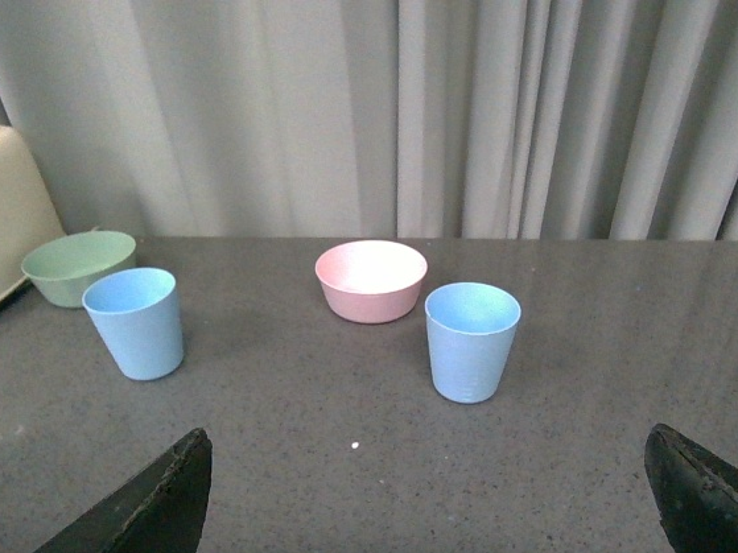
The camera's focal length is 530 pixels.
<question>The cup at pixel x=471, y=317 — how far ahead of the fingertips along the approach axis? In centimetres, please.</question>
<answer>32.9 cm</answer>
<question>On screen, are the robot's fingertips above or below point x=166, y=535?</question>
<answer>above</answer>
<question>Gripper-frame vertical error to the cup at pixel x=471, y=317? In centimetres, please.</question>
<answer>down 15.8 cm</answer>
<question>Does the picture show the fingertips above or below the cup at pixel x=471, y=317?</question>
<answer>below</answer>
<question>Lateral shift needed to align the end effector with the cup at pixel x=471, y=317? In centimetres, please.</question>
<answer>right 6.9 cm</answer>
